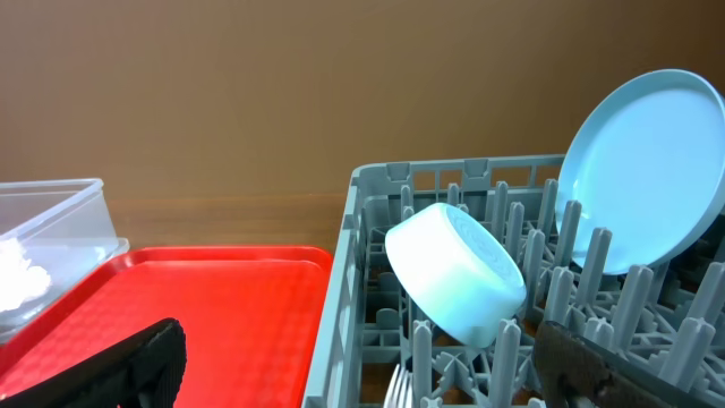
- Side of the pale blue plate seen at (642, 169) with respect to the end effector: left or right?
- Right.
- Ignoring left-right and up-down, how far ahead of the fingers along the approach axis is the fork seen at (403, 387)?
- 10.0 centimeters.
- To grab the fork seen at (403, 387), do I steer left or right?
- Right.
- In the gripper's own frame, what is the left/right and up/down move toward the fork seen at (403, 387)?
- Right by 2.9 centimeters / down by 14.3 centimeters.
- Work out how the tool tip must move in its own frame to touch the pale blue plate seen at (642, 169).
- Right by 27.1 centimeters / down by 4.5 centimeters / forward by 26.2 centimeters.
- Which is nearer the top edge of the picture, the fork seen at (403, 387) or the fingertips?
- The fingertips.
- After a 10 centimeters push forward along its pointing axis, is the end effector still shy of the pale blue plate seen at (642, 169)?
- Yes.
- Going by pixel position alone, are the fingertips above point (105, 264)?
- No.
